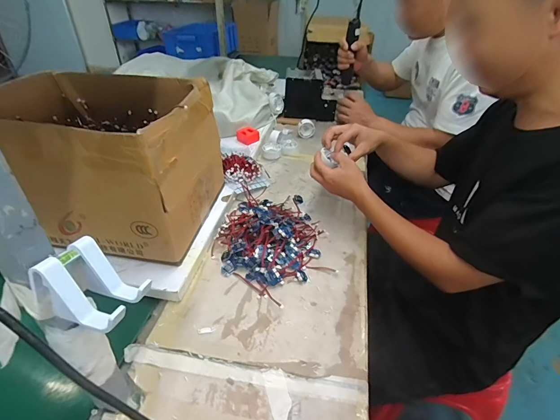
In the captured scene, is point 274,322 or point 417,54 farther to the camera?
point 417,54

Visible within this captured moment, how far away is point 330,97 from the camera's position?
3.692 ft

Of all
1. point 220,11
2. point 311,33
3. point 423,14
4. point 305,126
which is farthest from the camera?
point 220,11

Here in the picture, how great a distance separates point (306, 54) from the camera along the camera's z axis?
57.46 inches

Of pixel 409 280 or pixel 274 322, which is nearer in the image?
pixel 274 322

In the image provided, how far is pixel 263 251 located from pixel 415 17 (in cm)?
76.0

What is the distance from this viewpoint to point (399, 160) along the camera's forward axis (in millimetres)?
792

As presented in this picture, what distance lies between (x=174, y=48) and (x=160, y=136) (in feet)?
4.860

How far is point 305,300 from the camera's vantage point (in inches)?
22.37

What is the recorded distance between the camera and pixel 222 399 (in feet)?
1.451

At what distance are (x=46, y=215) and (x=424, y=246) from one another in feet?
2.159

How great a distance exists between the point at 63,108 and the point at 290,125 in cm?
64.8

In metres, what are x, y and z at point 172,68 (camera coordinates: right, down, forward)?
(-0.352, -0.464, 1.083)

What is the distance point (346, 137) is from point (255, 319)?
16.82 inches

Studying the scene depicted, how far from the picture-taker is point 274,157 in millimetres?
949

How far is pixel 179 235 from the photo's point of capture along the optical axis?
575 millimetres

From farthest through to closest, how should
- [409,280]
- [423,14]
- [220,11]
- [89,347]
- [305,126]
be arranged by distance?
[220,11]
[305,126]
[423,14]
[409,280]
[89,347]

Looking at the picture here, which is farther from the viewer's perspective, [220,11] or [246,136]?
[220,11]

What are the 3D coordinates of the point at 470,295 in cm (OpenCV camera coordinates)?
(35.3, 15.8, 61.1)

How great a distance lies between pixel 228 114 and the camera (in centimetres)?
96.5

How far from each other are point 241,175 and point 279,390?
0.493 metres

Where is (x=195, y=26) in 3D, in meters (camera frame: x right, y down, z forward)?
(-0.424, -0.921, 1.651)

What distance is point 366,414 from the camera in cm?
42.6
